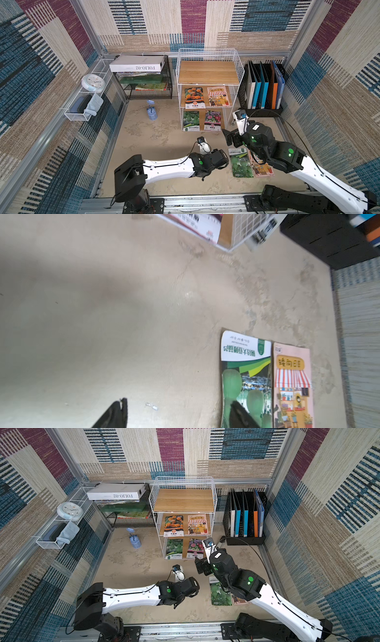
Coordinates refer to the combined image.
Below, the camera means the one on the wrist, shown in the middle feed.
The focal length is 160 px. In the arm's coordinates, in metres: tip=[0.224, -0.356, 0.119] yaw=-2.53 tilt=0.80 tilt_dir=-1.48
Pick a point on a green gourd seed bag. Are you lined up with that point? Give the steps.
Green gourd seed bag: pixel (245, 377)
Spot straight below the gripper: (135, 381)
Gap right in the picture ≈ 0.169 m
Gap up in the picture ≈ -0.005 m (measured parallel to the ground, though from here the point appears above the landing spot)
Picture right, in the arm's axes = (cos(yaw), sin(yaw)) = (cos(-2.53), sin(-2.53)) = (-0.819, -0.574)
Picture up, in the arm's axes = (-sin(yaw), cos(yaw)) = (0.574, -0.819)
Move = gap right × picture right + gap up × picture up = 0.169 × (-0.819, -0.574) + (-0.005) × (0.574, -0.819) = (-0.141, -0.093) m
Goal = tip + move = (0.224, -0.356) + (-0.141, -0.093) = (0.083, -0.449) m
Length of the move = √((-0.141)² + (-0.093)²) = 0.169 m
Lined up (within 0.02 m)? 0.169 ≥ 0.02, so no
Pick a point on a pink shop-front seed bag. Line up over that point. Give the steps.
Pink shop-front seed bag: pixel (292, 393)
Spot straight below the gripper: (135, 381)
Gap right in the picture ≈ 0.288 m
Gap up in the picture ≈ -0.038 m
Picture right, in the arm's axes = (cos(yaw), sin(yaw)) = (cos(-2.53), sin(-2.53)) = (-0.819, -0.574)
Picture up, in the arm's axes = (-sin(yaw), cos(yaw)) = (0.574, -0.819)
Move = gap right × picture right + gap up × picture up = 0.288 × (-0.819, -0.574) + (-0.038) × (0.574, -0.819) = (-0.258, -0.134) m
Goal = tip + move = (0.224, -0.356) + (-0.258, -0.134) = (-0.034, -0.490) m
Length of the move = √((-0.258)² + (-0.134)²) = 0.291 m
Lined up before moving (within 0.02 m)? 0.291 ≥ 0.02, so no
